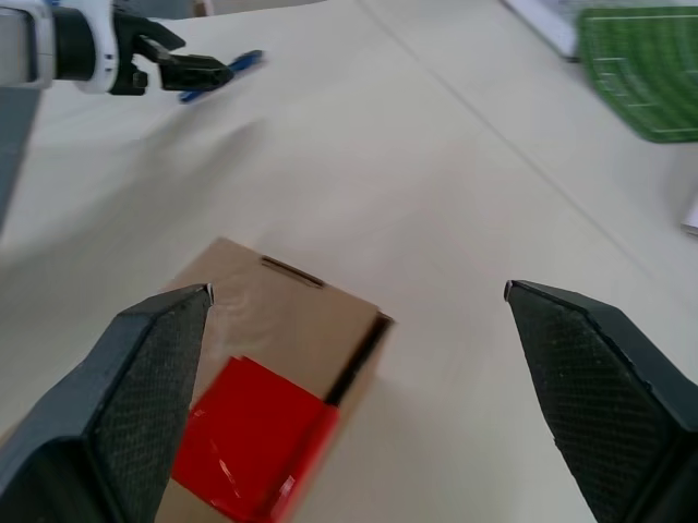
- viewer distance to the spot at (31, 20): 26.9 cm
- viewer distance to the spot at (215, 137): 38.4 cm
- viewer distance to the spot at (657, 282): 27.6 cm
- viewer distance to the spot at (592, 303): 7.8 cm
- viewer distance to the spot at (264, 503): 13.0 cm
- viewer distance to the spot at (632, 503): 6.1 cm
